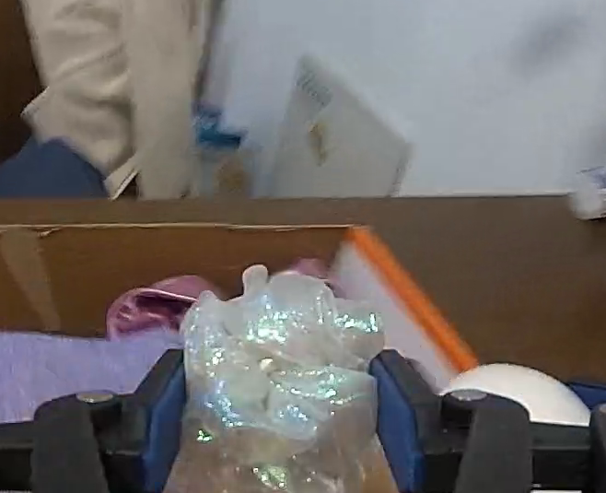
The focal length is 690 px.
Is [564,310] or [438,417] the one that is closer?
[438,417]

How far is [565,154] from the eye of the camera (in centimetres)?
84.4

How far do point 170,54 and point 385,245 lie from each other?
1.702 feet

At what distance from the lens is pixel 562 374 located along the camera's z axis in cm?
43.6

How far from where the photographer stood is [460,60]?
3.326 ft

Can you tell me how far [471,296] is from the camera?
19.32 inches

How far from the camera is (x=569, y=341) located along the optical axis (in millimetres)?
469

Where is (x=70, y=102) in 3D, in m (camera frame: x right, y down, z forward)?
(-0.312, -0.190, 0.871)

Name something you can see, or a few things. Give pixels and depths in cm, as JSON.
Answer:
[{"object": "brown tabletop", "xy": [546, 265], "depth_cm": 55.6}]

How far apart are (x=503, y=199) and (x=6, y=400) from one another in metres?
0.512

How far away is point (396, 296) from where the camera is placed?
348mm

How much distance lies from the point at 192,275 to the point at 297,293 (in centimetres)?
20.7

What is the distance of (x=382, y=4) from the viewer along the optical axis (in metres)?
1.179

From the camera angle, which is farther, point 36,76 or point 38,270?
point 36,76

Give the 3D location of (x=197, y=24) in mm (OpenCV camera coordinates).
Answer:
(-147, -309, 920)

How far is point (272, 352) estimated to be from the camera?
0.470 feet

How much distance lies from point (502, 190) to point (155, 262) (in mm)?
712

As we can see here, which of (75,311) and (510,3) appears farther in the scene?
(510,3)
